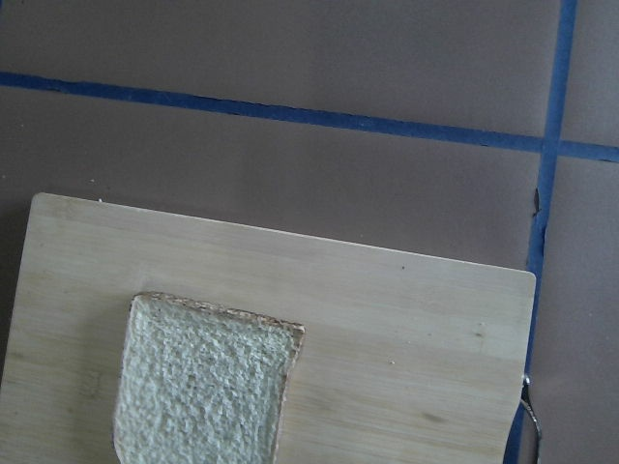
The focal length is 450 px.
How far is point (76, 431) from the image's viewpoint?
0.30 meters

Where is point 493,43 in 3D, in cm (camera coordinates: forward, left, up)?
(30.5, -12.5, 12.8)

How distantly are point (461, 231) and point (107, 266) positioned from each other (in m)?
0.24

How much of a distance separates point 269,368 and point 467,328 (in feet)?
0.42

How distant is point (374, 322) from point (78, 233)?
0.21 m

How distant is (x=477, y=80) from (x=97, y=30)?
0.27 meters

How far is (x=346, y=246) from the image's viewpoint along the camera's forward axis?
297mm

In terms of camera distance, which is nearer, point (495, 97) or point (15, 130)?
point (495, 97)

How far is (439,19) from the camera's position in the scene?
30.8cm

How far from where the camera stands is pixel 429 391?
11.20 inches

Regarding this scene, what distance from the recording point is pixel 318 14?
1.031 feet

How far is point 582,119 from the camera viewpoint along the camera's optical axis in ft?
0.98

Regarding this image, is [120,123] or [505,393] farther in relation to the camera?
[120,123]

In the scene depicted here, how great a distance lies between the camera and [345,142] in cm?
30.8

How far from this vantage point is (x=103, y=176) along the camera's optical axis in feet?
1.05

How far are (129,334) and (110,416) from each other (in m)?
0.06

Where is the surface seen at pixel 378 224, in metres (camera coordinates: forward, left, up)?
(0.303, -0.046, 0.004)

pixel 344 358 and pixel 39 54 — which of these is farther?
pixel 39 54

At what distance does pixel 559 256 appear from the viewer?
29.4 cm

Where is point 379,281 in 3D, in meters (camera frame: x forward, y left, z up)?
(0.293, -0.045, -0.034)

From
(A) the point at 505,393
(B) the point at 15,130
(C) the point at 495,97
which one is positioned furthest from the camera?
(B) the point at 15,130

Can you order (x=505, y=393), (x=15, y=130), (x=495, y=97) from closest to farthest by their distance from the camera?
(x=505, y=393) < (x=495, y=97) < (x=15, y=130)

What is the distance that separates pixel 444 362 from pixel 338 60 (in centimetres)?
21.5
